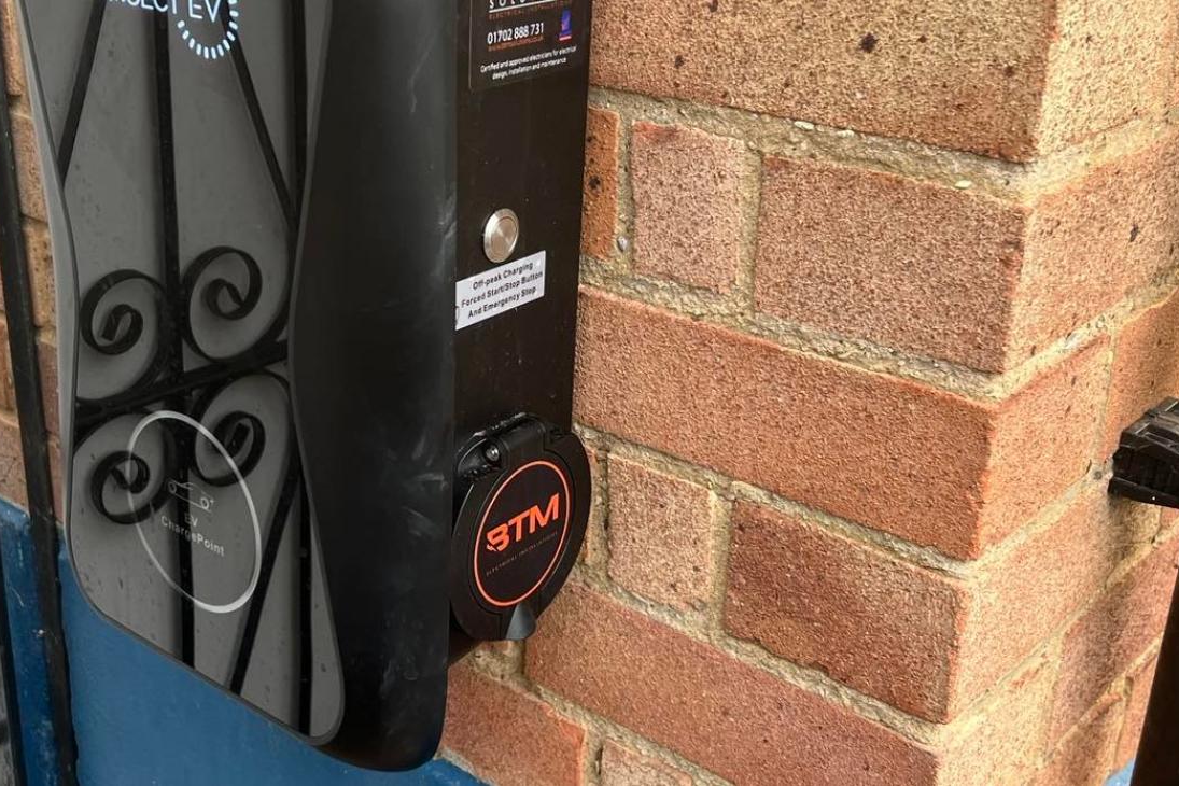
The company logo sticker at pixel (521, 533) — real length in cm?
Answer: roughly 6.8 cm
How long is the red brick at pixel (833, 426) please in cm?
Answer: roughly 21.1 cm
